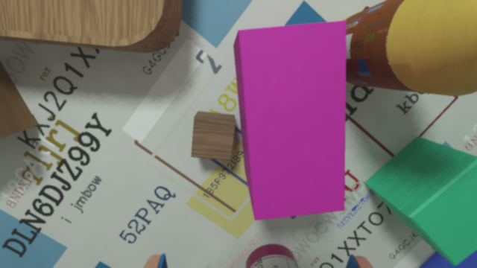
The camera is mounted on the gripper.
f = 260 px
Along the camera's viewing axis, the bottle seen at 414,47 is 10.7 cm out.
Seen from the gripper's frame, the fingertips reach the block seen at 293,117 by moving 2.1 cm to the right, 3.6 cm up and 5.6 cm forward.
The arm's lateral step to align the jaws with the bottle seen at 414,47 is 6.6 cm to the right.
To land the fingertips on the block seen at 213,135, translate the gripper 2.4 cm to the left, 0.4 cm up and 9.5 cm forward.
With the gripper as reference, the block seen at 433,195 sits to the right.
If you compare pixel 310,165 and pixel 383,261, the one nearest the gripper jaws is pixel 310,165.
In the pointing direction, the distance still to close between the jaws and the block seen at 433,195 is 6.5 cm.
